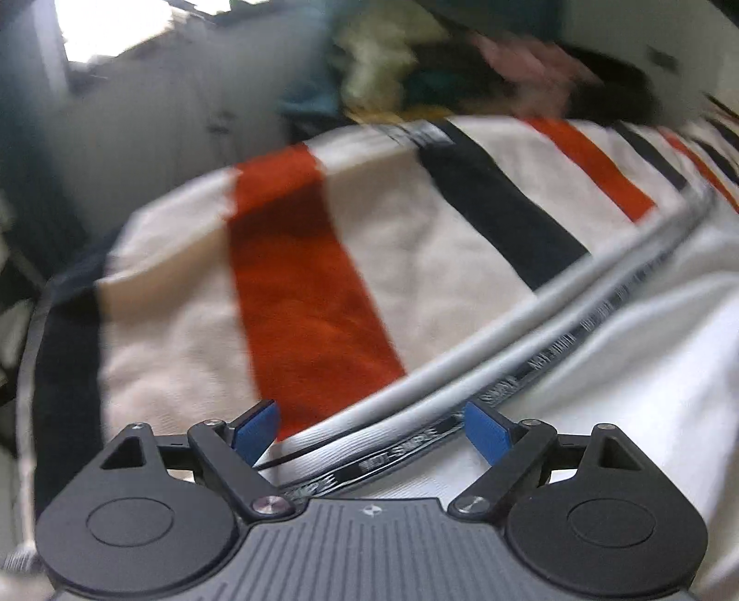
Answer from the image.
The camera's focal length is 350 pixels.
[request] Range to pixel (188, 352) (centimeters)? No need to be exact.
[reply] Roughly 19 centimeters
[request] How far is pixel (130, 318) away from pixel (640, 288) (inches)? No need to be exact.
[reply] Roughly 16 inches
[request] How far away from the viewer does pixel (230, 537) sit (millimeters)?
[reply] Roughly 48 millimeters
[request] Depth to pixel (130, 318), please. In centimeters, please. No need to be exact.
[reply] Roughly 20 centimeters
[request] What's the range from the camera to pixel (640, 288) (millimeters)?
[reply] Roughly 225 millimeters
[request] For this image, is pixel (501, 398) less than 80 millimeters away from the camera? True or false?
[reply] False
